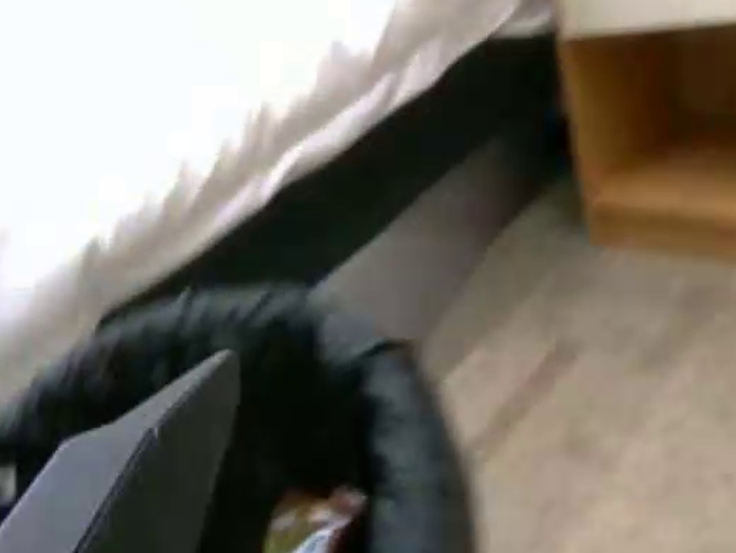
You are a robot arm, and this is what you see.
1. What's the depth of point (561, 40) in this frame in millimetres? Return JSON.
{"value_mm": 1020}
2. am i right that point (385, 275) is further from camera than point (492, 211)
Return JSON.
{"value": false}
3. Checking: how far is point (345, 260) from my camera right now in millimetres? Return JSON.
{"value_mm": 943}
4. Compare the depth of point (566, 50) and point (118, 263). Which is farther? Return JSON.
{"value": "point (566, 50)"}
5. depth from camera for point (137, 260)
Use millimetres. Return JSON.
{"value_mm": 713}
